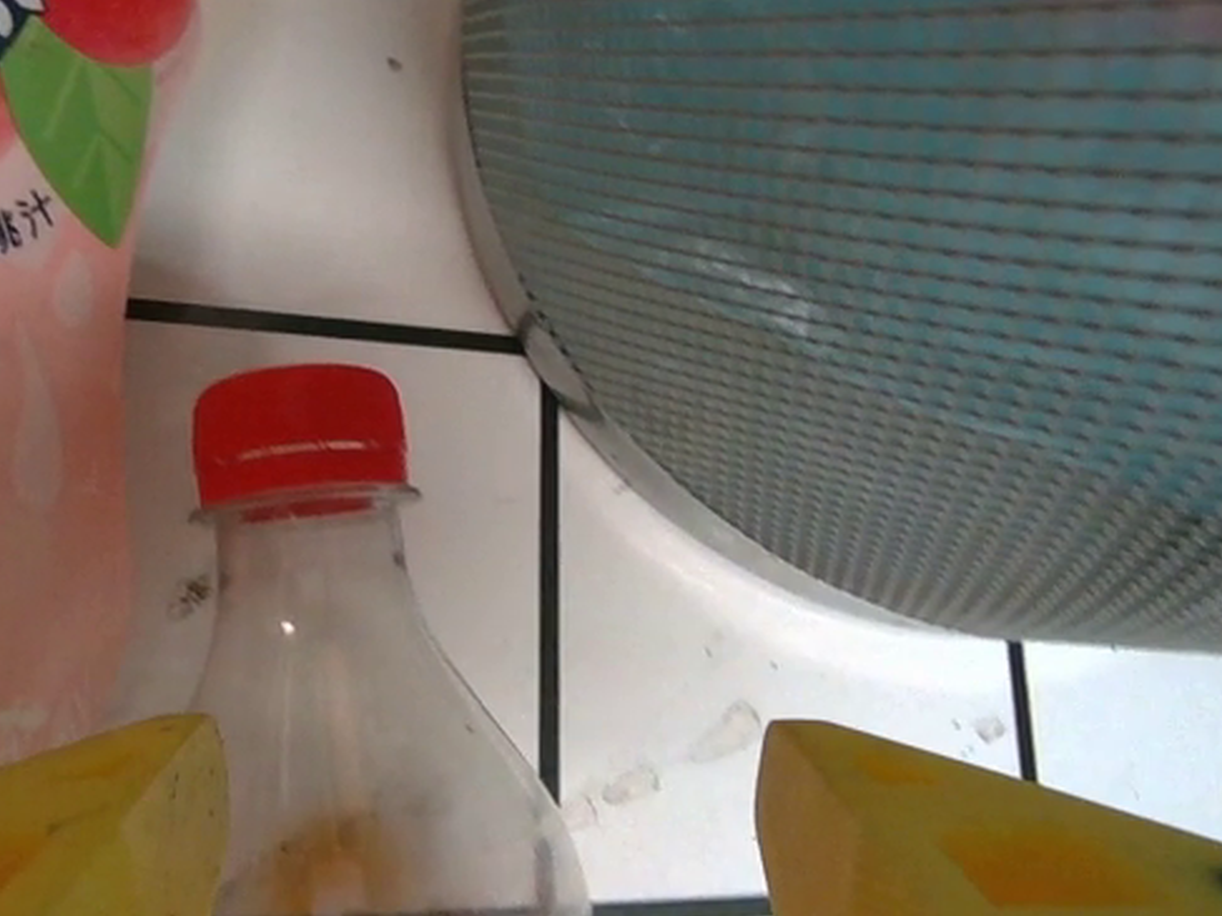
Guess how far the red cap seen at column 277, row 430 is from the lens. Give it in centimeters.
12.9 cm

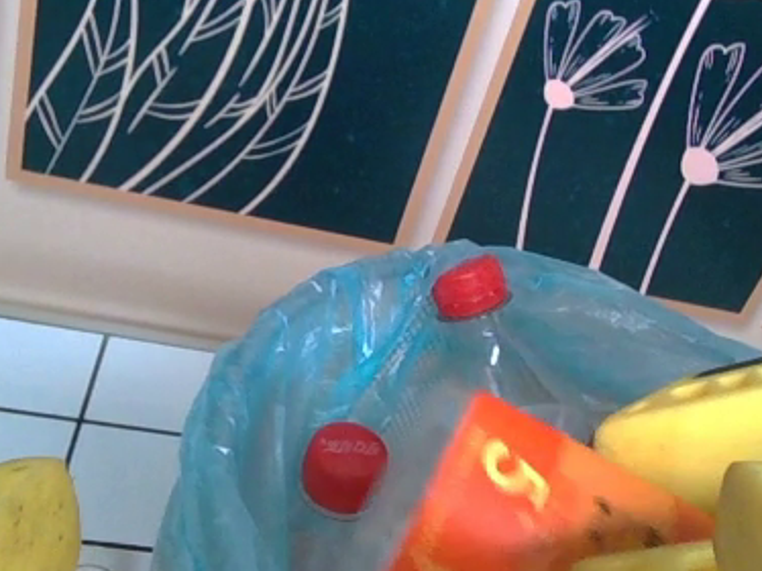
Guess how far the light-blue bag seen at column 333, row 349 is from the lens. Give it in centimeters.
31.2 cm

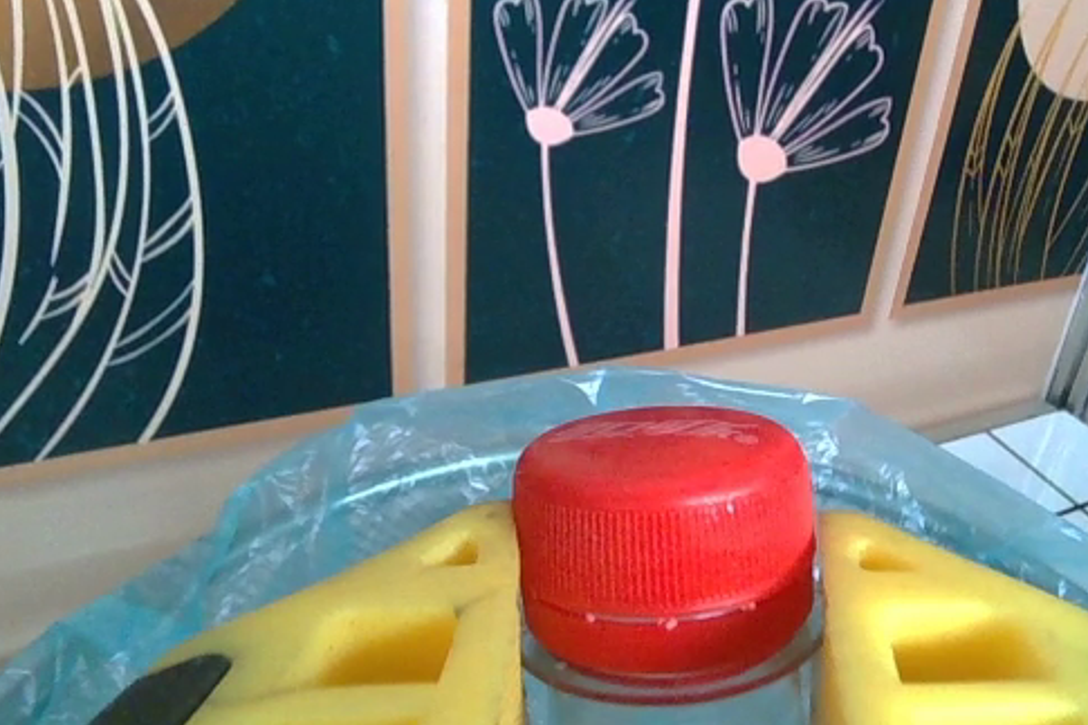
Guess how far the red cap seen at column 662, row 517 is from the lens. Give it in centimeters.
7.9 cm

